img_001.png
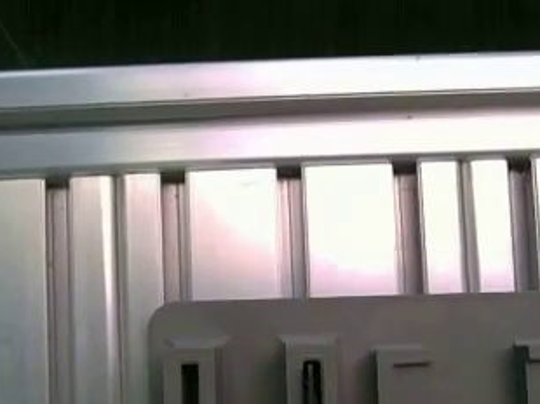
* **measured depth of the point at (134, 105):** 24.1 centimeters
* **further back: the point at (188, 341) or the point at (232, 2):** the point at (232, 2)
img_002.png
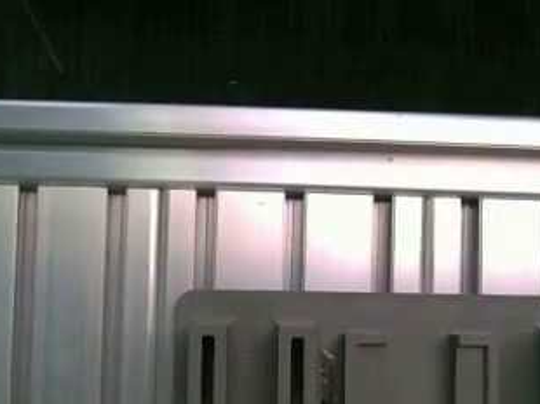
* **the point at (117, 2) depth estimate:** 115.0 centimeters
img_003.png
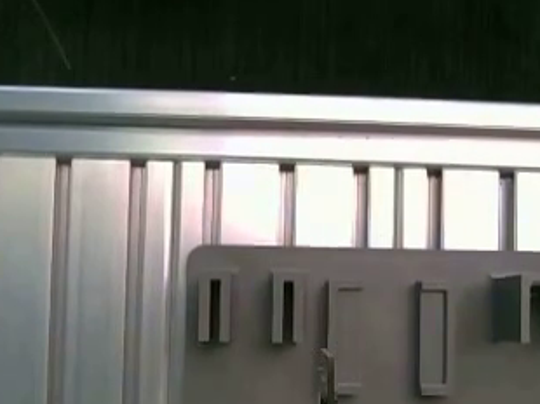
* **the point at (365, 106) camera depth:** 37.5 centimeters
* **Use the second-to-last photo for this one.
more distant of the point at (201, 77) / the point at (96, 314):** the point at (201, 77)
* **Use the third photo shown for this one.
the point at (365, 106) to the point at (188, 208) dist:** 10.7 centimeters
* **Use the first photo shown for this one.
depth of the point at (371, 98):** 24.1 centimeters
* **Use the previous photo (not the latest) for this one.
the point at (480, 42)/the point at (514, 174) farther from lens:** the point at (480, 42)
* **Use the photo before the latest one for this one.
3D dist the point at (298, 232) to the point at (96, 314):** 9.7 centimeters
